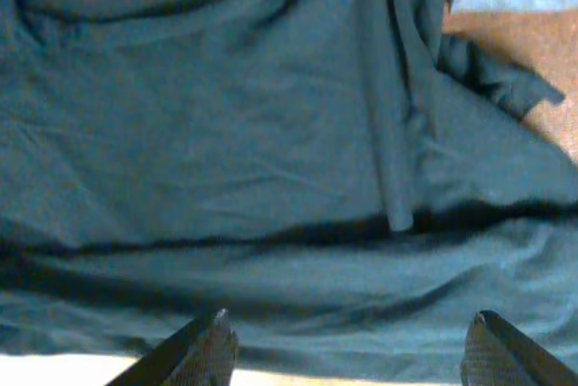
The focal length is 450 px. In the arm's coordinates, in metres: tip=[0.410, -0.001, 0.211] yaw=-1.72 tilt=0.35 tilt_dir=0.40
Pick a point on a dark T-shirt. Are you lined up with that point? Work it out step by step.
Dark T-shirt: pixel (257, 159)
Going straight down, the gripper lands at: (410, 180)
Error right in the image ≈ -0.113 m
Error up in the image ≈ 0.012 m
Image right, in the arm's axes = (cos(yaw), sin(yaw)) = (cos(-1.72), sin(-1.72)) = (-0.149, -0.989)
Image up, in the arm's axes = (-sin(yaw), cos(yaw)) = (0.989, -0.149)
Move = error right * image right + error up * image up = -0.113 * (-0.149, -0.989) + 0.012 * (0.989, -0.149) = (0.029, 0.110) m
Goal = tip + move = (0.410, -0.001) + (0.029, 0.110) = (0.439, 0.109) m
Length of the move = sqrt(0.029^2 + 0.110^2) = 0.114 m
Lined up (within 0.02 m)? 0.114 >= 0.02, so no
